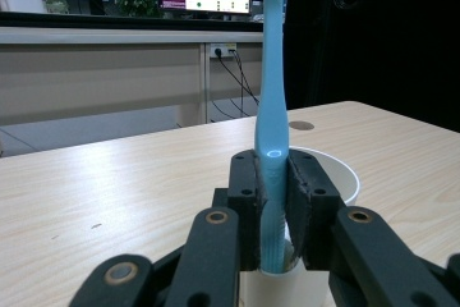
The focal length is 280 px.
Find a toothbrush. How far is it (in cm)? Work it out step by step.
Position in the image: (270, 122)
Opposite edges: (254, 137), (288, 136)
Apparent size = sqrt((288 - 254)^2 + (137 - 136)^2) = 34 px
Real size: about 1.2 cm
Distance from the camera = focal length * real size / apparent size = 280 * 1.2 / 34 = 9.9 cm
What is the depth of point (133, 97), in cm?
140.2
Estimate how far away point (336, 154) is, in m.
0.41
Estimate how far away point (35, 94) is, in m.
1.18
